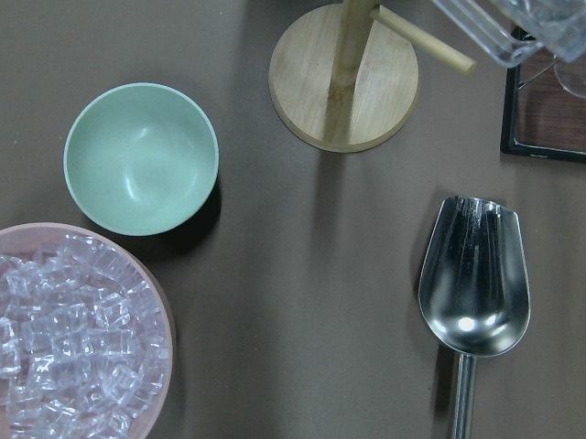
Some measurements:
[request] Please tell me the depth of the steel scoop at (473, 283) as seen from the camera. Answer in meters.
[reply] I'd say 0.382 meters.
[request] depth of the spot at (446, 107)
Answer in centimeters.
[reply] Somewhere near 42.4 centimeters.
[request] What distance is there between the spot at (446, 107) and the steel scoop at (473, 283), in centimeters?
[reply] They're about 17.6 centimeters apart.
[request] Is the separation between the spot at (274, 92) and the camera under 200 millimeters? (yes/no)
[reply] No
